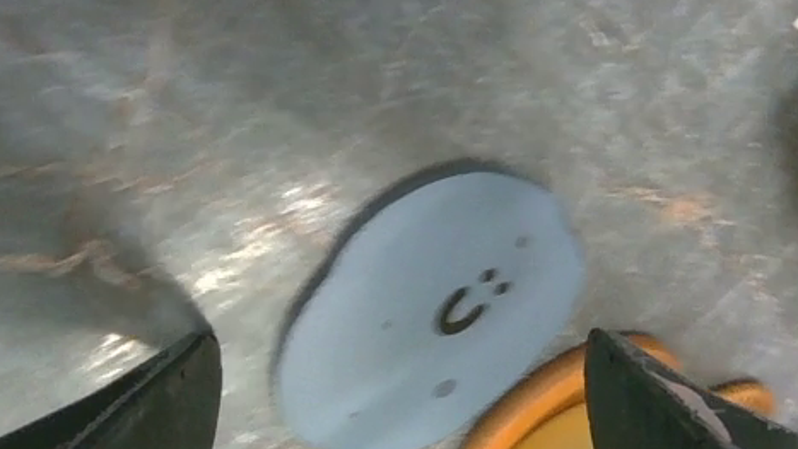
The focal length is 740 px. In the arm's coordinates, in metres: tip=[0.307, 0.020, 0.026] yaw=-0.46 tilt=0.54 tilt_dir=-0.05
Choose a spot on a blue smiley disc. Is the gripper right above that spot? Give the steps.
Blue smiley disc: at (434, 311)
Going straight down, the gripper lands at: (358, 294)
Offset right in the image ≈ 0.020 m
Offset up in the image ≈ -0.015 m
Image right, in the arm's axes = (cos(yaw), sin(yaw)) = (cos(-0.46), sin(-0.46)) = (0.896, -0.444)
Image up, in the arm's axes = (-sin(yaw), cos(yaw)) = (0.444, 0.896)
Move = offset right * image right + offset up * image up = 0.020 * (0.896, -0.444) + (-0.015) * (0.444, 0.896) = (0.011, -0.022) m
Goal = tip + move = (0.307, 0.020) + (0.011, -0.022) = (0.318, -0.002) m
Length of the move = sqrt(0.011^2 + (-0.022)^2) = 0.025 m
Lined up (within 0.02 m)? 0.025 >= 0.02, so no
